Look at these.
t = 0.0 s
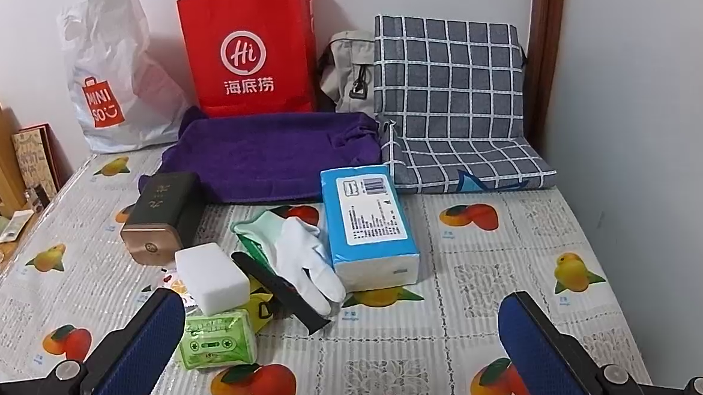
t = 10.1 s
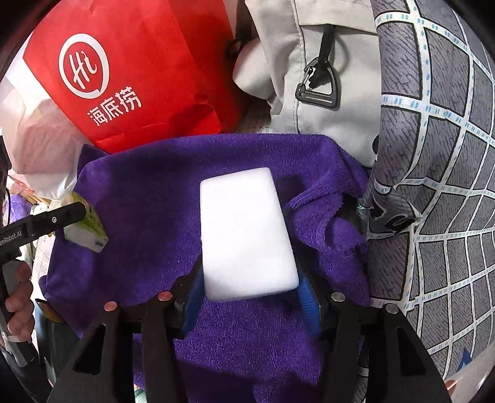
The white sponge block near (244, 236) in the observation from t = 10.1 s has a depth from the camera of 102 millimeters.
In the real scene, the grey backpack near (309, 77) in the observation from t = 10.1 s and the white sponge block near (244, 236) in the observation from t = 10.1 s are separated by 119 millimeters, point to point.
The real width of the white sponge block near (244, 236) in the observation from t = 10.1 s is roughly 49 millimeters.
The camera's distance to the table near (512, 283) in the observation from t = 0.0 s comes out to 392 millimeters.
